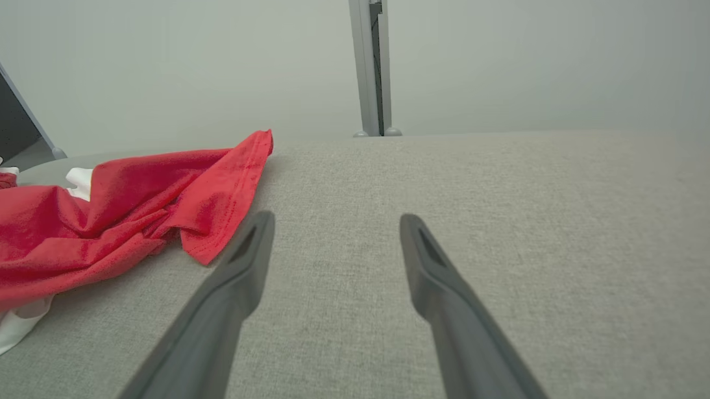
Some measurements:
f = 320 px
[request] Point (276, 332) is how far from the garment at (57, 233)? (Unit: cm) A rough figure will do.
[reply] It comes to 18 cm.
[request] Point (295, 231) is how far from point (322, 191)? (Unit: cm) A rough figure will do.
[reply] It comes to 6 cm.
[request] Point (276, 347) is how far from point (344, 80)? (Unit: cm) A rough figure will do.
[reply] It comes to 57 cm.
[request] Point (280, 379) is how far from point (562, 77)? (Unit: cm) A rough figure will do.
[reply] It comes to 66 cm.
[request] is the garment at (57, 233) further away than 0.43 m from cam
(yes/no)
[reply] No
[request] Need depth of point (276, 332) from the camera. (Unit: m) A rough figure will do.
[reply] 0.18 m, roughly.
